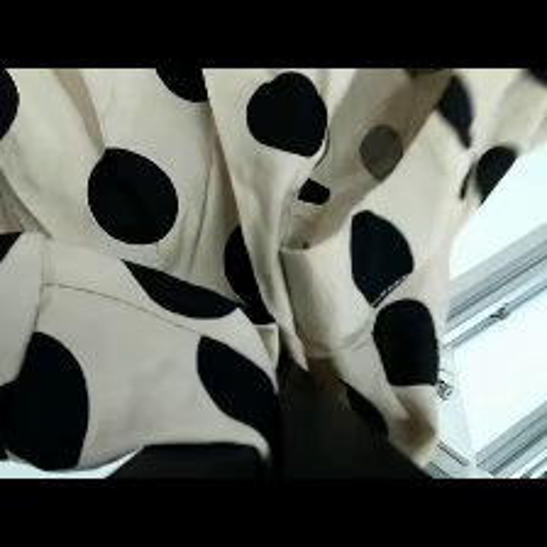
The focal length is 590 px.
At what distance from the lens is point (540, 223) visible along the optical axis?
0.318 meters

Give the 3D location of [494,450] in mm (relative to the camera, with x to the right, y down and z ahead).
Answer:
(152, 107, 372)

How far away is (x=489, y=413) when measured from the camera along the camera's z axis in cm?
35.7

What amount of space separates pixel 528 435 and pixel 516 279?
0.123 metres

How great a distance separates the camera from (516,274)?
323 millimetres

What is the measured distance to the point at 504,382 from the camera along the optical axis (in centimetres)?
35.3

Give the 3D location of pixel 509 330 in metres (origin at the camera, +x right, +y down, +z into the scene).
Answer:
(0.146, 0.028, 0.338)

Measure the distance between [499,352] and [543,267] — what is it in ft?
0.179

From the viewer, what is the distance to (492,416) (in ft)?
1.179

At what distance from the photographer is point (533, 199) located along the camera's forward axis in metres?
0.309

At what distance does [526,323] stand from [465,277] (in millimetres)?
67

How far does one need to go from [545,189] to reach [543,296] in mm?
67

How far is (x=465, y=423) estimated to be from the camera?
33.2 cm

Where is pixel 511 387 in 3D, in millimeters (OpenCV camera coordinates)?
(157, 64, 358)

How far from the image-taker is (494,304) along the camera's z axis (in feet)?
1.061

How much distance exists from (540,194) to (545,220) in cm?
1.7

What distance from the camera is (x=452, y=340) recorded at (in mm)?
316
